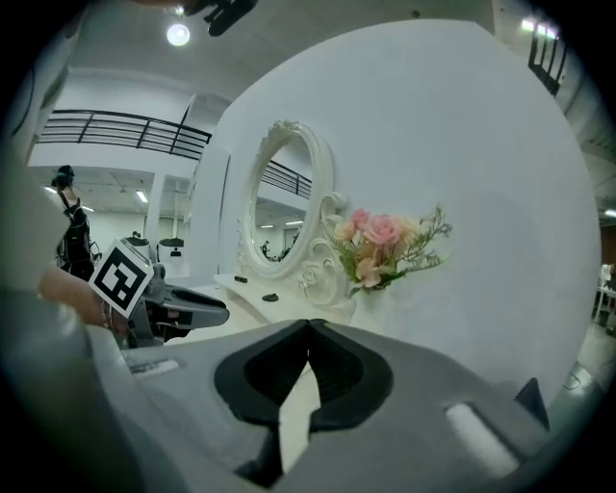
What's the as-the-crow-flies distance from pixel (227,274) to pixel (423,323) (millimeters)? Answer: Around 877 millimeters
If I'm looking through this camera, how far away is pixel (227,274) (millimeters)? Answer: Around 752 millimeters
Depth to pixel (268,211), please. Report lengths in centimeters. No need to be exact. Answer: Around 70 centimeters
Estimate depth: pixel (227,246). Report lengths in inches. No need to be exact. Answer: Around 39 inches
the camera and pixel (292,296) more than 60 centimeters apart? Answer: Nope
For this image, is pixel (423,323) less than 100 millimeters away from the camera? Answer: Nope
